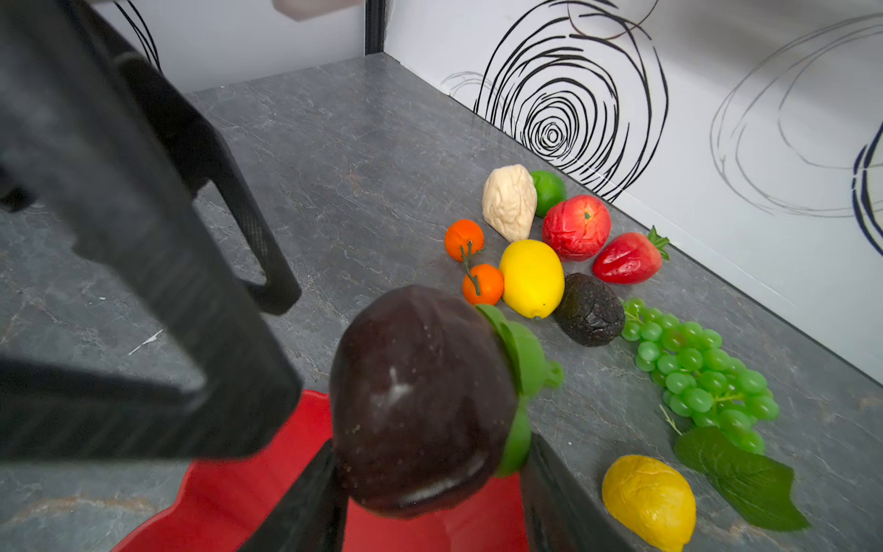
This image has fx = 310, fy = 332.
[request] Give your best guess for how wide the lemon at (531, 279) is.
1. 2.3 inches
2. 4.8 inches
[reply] 1
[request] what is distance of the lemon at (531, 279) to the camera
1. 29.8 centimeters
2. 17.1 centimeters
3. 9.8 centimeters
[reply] 1
